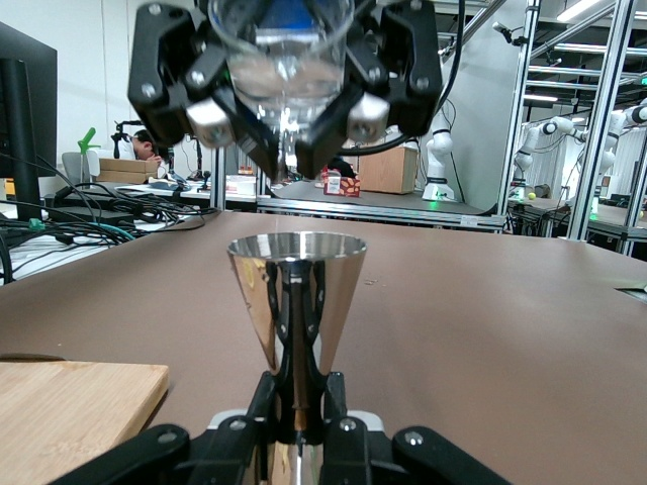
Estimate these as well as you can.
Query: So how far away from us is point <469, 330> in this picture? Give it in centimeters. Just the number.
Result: 46.7
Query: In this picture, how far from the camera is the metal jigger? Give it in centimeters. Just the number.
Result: 11.0
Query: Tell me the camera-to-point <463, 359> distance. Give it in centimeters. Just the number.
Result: 39.2
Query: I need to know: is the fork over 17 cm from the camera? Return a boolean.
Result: not in view
